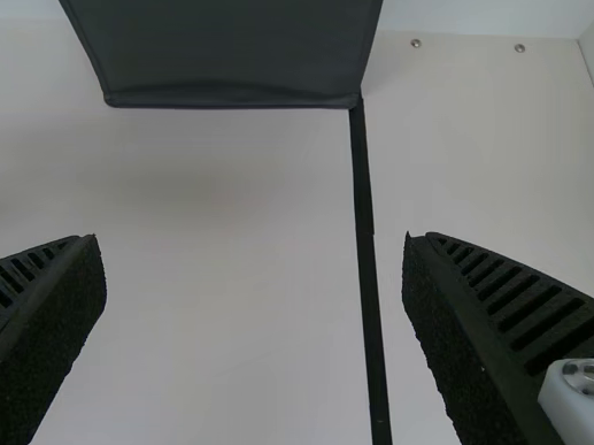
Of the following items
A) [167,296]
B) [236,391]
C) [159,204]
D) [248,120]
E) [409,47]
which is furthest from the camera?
[409,47]

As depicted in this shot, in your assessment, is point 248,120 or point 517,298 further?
point 248,120

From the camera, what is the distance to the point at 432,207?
0.491 metres

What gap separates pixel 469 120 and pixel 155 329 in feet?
1.393

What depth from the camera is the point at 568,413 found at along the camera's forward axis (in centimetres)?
6.0

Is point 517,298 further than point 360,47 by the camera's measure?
No

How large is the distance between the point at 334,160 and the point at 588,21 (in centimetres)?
39.4

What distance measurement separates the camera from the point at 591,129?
55.2 cm

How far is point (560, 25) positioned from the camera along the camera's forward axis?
59.2 centimetres

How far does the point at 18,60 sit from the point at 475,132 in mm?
560

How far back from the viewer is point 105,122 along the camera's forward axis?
0.510 meters

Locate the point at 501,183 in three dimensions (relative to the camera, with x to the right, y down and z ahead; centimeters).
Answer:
(23.0, -4.4, 51.1)

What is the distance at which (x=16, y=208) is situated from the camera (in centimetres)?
46.0

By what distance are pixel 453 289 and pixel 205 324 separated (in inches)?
14.25

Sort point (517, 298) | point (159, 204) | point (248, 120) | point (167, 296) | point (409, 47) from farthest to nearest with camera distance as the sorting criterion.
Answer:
point (409, 47) → point (248, 120) → point (159, 204) → point (167, 296) → point (517, 298)

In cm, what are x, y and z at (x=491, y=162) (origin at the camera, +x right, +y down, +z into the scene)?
(22.3, -6.9, 52.1)

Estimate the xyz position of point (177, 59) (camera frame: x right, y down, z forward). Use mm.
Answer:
(-122, -166, 454)

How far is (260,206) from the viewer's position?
1.568 ft

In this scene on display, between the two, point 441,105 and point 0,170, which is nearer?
point 0,170

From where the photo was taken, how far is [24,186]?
0.470 meters

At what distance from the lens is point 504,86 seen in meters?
0.571

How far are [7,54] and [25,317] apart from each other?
0.600 meters

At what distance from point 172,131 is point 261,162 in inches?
4.28
